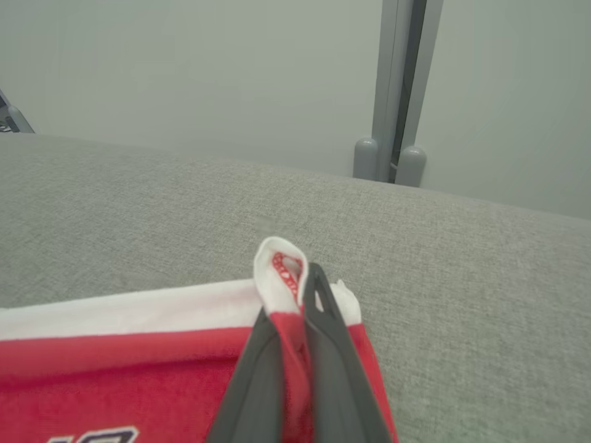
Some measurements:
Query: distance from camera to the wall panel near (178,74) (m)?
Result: 0.584 metres.
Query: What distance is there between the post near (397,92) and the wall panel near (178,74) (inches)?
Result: Around 15.6 inches.
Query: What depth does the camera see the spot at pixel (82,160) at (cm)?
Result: I'd estimate 27.0 centimetres.
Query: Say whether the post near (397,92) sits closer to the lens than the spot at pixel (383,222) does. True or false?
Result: False.
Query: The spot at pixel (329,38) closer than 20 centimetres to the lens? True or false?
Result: False.
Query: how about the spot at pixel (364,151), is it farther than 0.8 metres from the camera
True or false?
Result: False.
